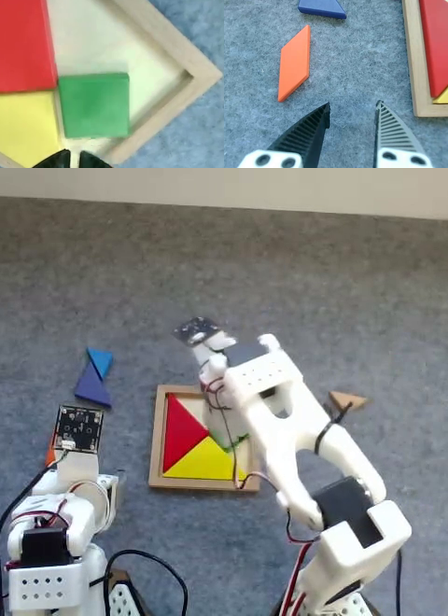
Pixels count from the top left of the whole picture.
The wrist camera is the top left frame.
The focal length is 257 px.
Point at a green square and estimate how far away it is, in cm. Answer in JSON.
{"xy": [94, 105], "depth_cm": 13.2}
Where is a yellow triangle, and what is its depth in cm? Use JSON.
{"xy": [2, 127], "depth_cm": 14.1}
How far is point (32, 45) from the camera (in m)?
0.120
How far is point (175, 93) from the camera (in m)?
0.131
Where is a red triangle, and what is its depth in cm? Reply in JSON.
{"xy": [2, 52], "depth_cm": 12.2}
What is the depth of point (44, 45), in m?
0.120
